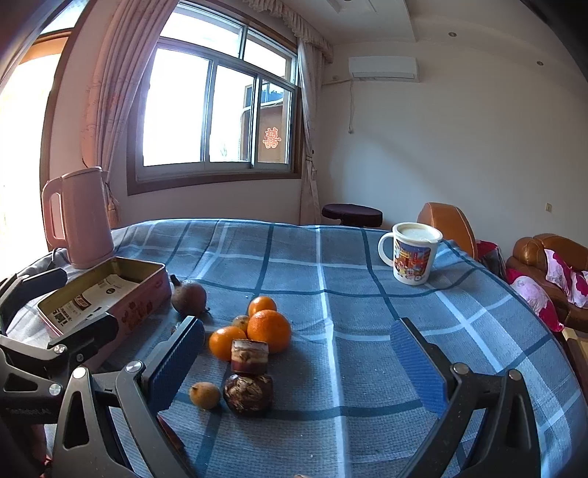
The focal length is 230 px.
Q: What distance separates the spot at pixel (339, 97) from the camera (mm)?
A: 2170 mm
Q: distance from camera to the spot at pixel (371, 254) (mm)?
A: 456 mm
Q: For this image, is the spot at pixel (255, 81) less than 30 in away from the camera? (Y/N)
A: N
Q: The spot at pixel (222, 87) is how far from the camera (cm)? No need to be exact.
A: 135 cm
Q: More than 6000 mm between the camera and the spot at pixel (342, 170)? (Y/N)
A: N
